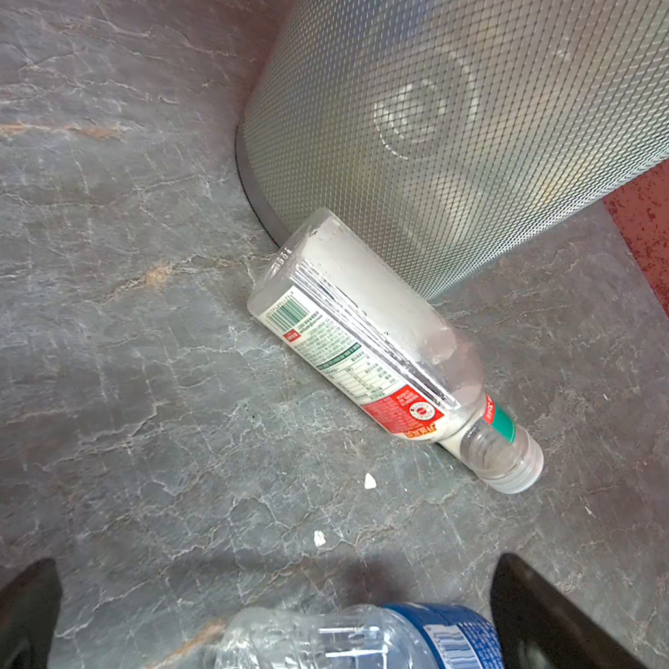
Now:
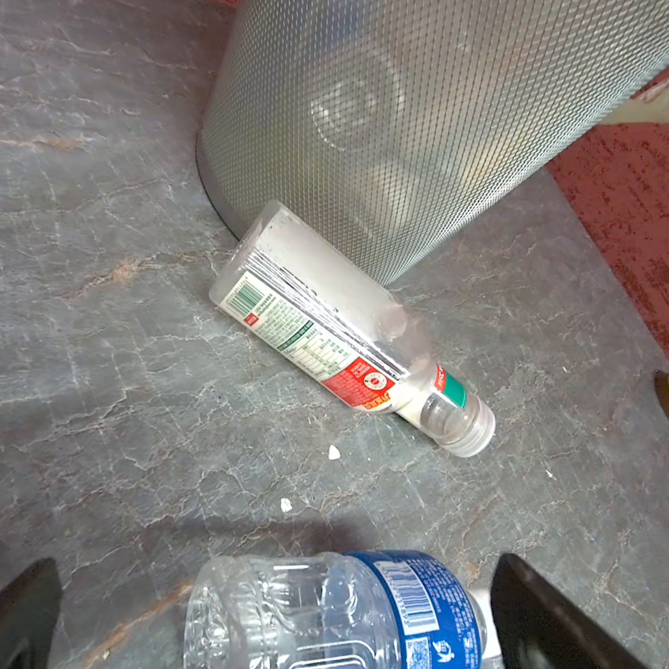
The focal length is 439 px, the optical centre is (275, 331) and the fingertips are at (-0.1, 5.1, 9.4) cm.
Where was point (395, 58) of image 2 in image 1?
[481, 62]
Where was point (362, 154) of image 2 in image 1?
[427, 164]
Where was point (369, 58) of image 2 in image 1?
[449, 60]
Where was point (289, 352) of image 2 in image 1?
[330, 372]
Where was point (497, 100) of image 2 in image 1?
[590, 115]
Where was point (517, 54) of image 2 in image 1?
[626, 65]
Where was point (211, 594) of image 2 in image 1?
[244, 643]
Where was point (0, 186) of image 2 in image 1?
[31, 176]
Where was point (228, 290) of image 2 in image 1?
[270, 303]
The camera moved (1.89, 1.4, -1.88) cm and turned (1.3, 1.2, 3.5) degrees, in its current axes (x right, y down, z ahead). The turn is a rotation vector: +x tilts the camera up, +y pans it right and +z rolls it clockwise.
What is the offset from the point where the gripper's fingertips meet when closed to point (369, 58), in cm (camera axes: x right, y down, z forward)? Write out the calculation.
Same point in image 1: (449, 60)
Lens distortion: small
Corrected for the turn = (449, 60) rotated by (-1.3, -1.2, -3.5) degrees = (420, 66)
Shift in x = 420 - 369 = 51 px
Pixels from centre = 420 - 275 = 145 px
Depth = (focal length * move right - pixels from centre * move ahead) / shift = (439 * 1.89 - 145 * (-1.88)) / 51 = (829.71 - (-272.6)) / 51 = 1102.31 / 51 = 21.6 cm
Right of the camera ≈ 4.7 cm
Down from the camera ≈ -12.6 cm
From the fingertips = (right, down, depth) - fingertips = (4.7, -12.6, 21.6) - (-0.1, 5.1, 9.4) = (4.8, -17.7, 12.2) cm
Would the fingertips close on that exact spot? no
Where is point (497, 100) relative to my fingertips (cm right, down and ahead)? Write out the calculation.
Same point in image 1: (590, 115)
Lens distortion: small
Corrected for the turn = (590, 115) rotated by (-1.3, -1.2, -3.5) degrees = (560, 112)
Shift in x = 560 - 497 = 63 px
Pixels from centre = 560 - 275 = 285 px
Depth = (focal length * move right - pixels from centre * move ahead) / shift = (439 * 1.89 - 285 * (-1.88)) / 63 = (829.71 - (-535.8)) / 63 = 1365.51 / 63 = 21.7 cm
Right of the camera ≈ 11.0 cm
Down from the camera ≈ -10.7 cm
From the fingertips = (right, down, depth) - fingertips = (11.0, -10.7, 21.7) - (-0.1, 5.1, 9.4) = (11.1, -15.8, 12.3) cm
Would the fingertips close on that exact spot? no
